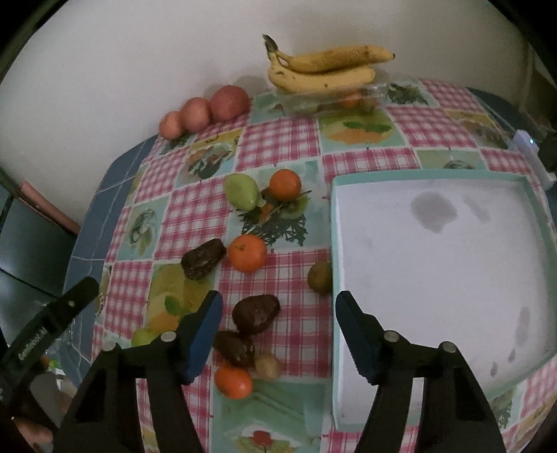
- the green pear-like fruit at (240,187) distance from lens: 0.238 meters.
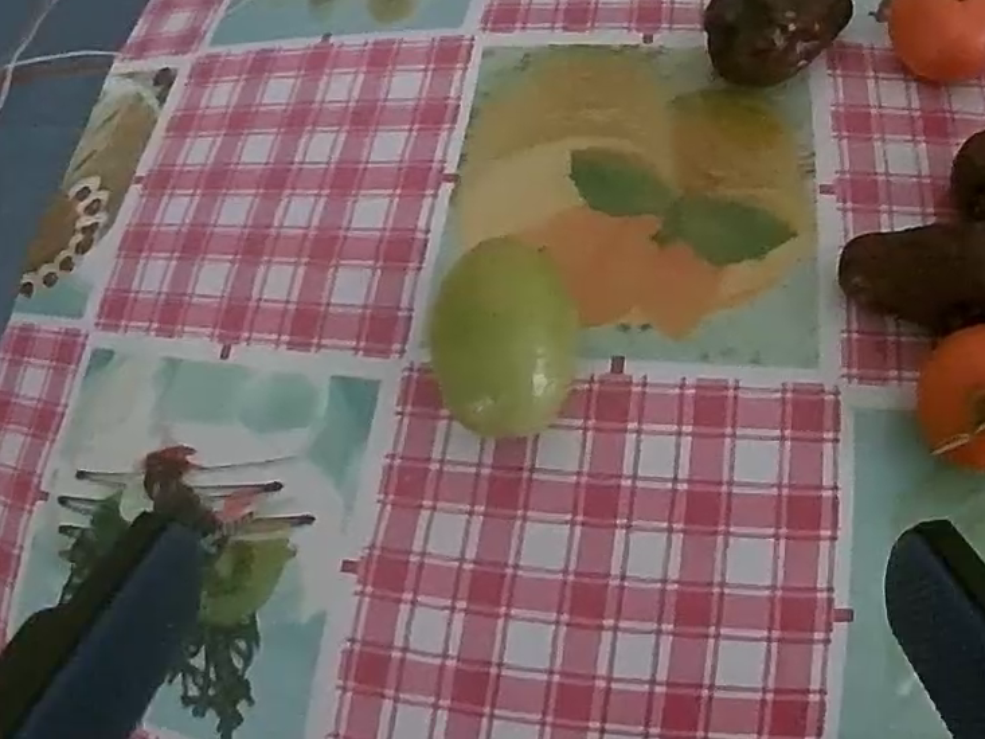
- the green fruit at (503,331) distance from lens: 0.202 meters.
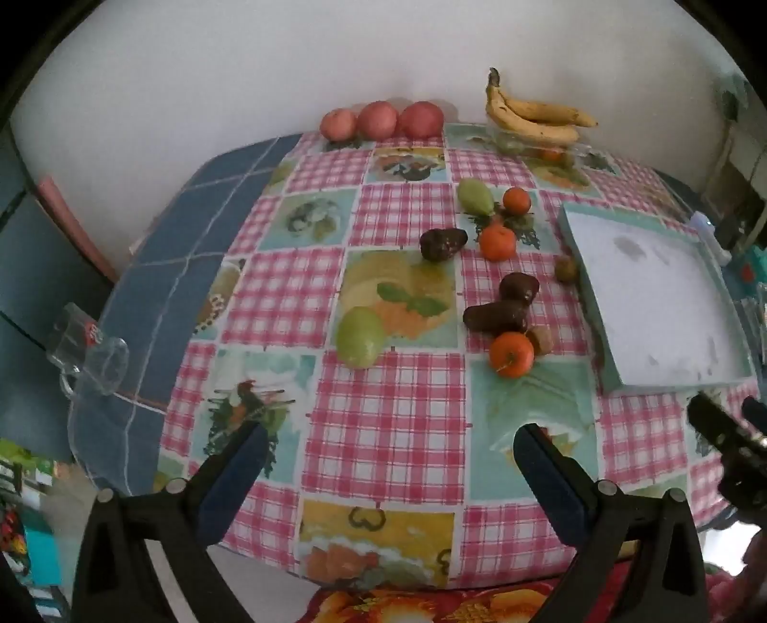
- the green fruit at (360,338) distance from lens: 0.227 meters.
